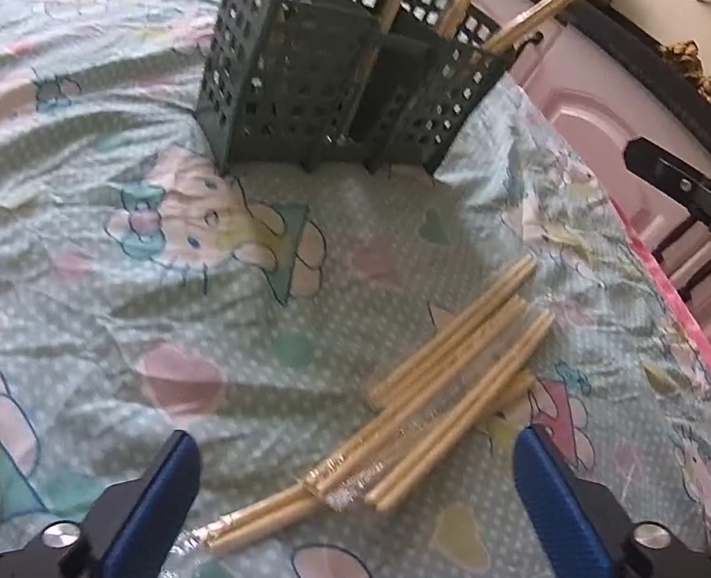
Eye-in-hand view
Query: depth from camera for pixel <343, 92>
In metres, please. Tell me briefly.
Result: That's 0.263m.
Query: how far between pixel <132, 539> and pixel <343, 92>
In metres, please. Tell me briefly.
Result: Estimated: 0.251m.
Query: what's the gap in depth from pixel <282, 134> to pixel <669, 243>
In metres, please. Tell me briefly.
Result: By about 0.253m.
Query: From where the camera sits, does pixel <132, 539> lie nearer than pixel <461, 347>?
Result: yes
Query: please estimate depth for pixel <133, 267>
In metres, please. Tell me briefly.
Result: About 0.199m from the camera.
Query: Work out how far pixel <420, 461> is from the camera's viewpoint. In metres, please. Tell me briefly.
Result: That's 0.188m.
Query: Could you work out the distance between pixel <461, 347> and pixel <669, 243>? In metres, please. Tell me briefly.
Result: Estimated: 0.448m.
